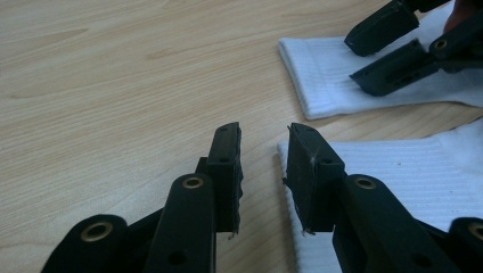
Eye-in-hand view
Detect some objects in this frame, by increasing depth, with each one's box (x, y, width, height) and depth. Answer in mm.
white sock: [287, 118, 196, 155], 134 mm
white sock: [279, 5, 204, 114], 174 mm

